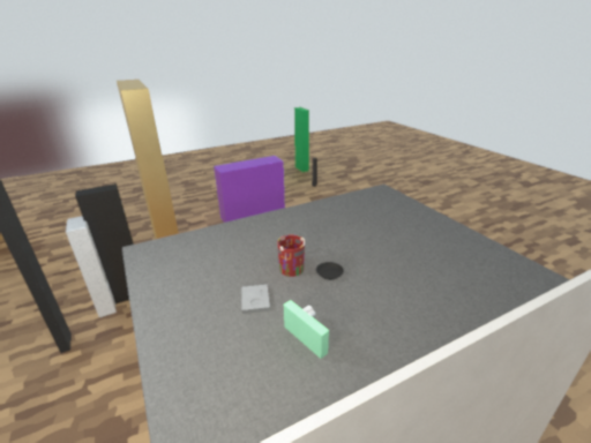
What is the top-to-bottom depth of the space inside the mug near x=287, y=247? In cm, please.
10.6
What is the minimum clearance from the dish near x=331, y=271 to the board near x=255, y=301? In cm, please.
17.3
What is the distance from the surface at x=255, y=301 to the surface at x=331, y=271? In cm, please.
29.2
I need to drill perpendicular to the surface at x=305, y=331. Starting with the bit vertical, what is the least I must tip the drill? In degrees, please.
89
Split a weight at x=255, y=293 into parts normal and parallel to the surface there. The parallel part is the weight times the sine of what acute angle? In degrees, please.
2
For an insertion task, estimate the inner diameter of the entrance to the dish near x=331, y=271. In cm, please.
9.3
